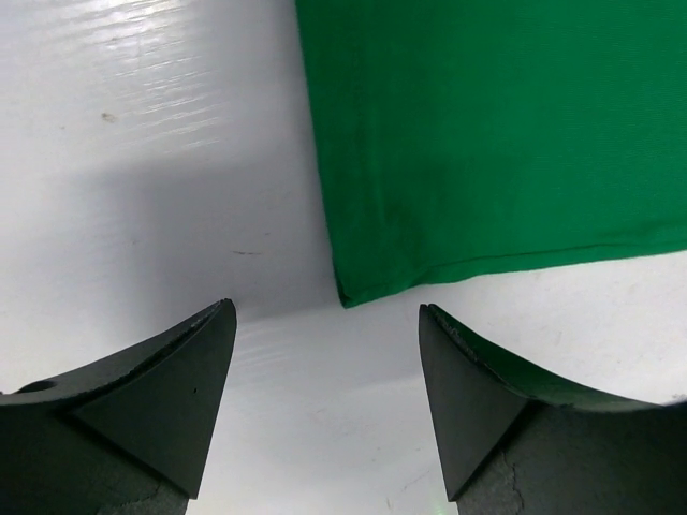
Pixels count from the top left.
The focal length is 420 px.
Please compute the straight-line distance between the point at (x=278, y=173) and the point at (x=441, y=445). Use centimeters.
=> Roughly 9.5 cm
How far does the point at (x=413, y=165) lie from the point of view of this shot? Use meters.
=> Roughly 0.141 m
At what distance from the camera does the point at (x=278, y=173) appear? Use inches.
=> Roughly 5.3 in
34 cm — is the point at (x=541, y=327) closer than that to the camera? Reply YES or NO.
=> YES
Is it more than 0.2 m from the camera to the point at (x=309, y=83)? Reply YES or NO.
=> NO
